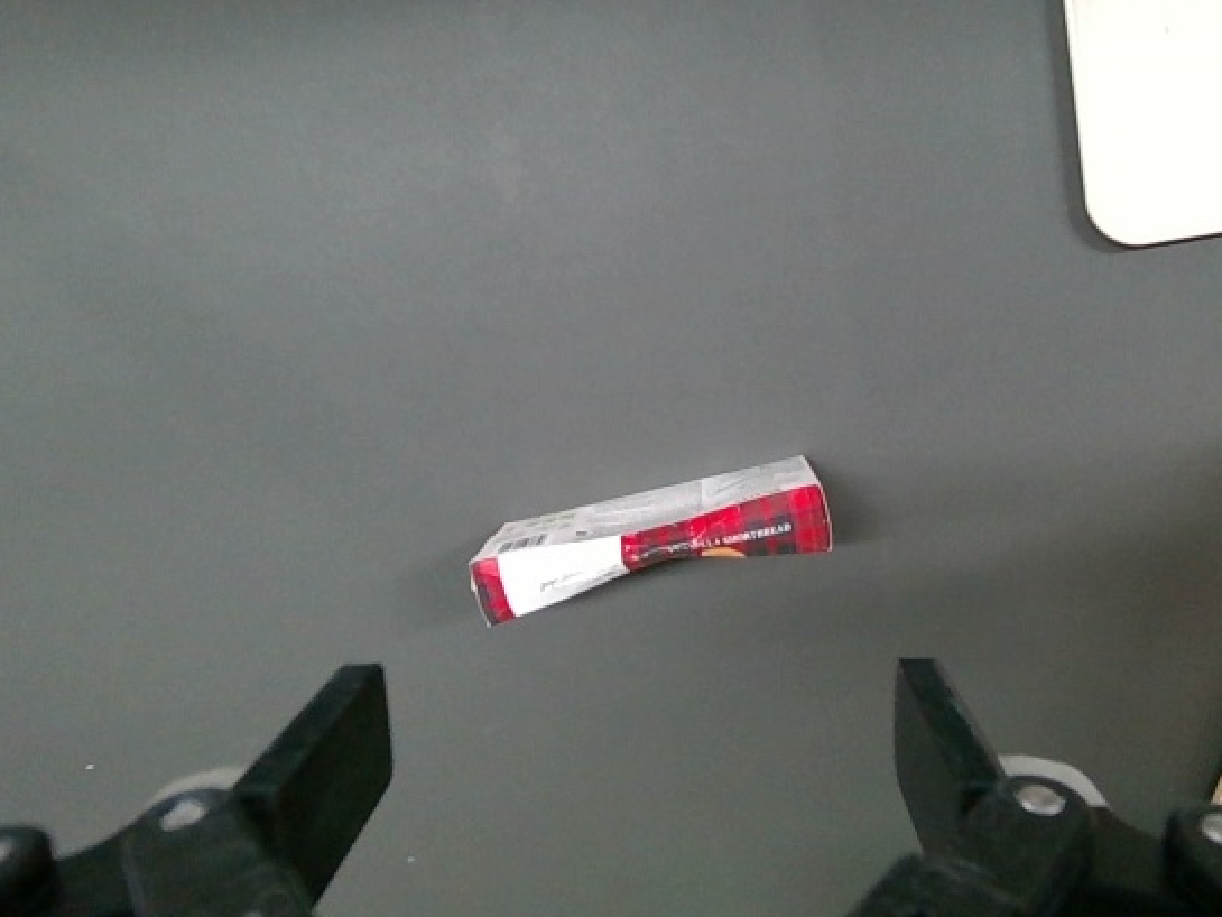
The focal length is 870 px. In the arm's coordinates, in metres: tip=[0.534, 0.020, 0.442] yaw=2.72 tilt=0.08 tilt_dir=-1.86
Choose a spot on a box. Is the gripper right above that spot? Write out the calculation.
Box: at (653, 541)
Where the gripper would land: (685, 413)
Error right in the picture ≈ -0.016 m
Error up in the picture ≈ -0.060 m
Picture right, in the arm's axes = (cos(yaw), sin(yaw)) = (cos(2.72), sin(2.72)) = (-0.912, 0.409)
Picture up, in the arm's axes = (-sin(yaw), cos(yaw)) = (-0.409, -0.912)
Move = error right × picture right + error up × picture up = -0.016 × (-0.912, 0.409) + (-0.060) × (-0.409, -0.912) = (0.039, 0.048) m
Goal = tip + move = (0.534, 0.020) + (0.039, 0.048) = (0.573, 0.068) m
Distance to move = √(0.039² + 0.048²) = 0.062 m
Lined up (within 0.02 m)? 0.062 ≥ 0.02, so no
